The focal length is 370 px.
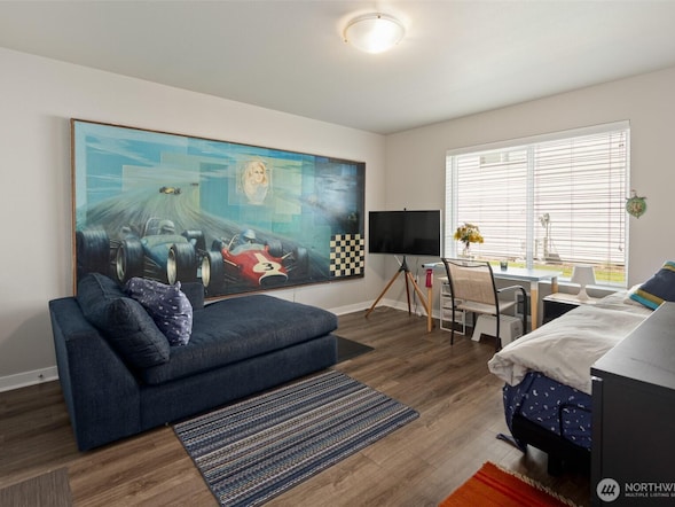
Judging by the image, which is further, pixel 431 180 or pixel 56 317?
pixel 431 180

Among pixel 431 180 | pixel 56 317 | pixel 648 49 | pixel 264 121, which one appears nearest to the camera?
pixel 56 317

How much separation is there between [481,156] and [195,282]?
3598 mm

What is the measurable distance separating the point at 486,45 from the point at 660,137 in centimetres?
185

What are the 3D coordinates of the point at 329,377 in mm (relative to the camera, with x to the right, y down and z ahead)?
(-66, 1017, 3037)

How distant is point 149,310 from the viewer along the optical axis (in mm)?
2486

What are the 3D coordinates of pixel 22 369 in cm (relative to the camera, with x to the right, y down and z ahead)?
(-251, 93, 297)

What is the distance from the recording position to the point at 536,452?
2052 mm

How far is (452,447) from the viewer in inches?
82.9

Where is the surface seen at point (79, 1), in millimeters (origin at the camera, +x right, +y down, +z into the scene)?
(-1528, -1490, 2208)

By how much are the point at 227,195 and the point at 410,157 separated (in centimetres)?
264

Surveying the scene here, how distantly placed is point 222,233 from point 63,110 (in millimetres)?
1655

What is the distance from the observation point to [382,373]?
3.13 metres

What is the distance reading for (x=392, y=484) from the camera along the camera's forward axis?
1.82 meters

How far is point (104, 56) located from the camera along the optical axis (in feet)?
9.58

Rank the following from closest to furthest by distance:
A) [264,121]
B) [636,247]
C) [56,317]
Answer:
1. [56,317]
2. [636,247]
3. [264,121]

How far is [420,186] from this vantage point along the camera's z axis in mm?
5140

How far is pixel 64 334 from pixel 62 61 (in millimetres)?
2340

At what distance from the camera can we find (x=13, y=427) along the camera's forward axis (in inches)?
93.1

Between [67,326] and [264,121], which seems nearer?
[67,326]

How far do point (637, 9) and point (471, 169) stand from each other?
2.41m

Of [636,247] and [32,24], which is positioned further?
[636,247]

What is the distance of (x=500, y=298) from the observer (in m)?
4.26
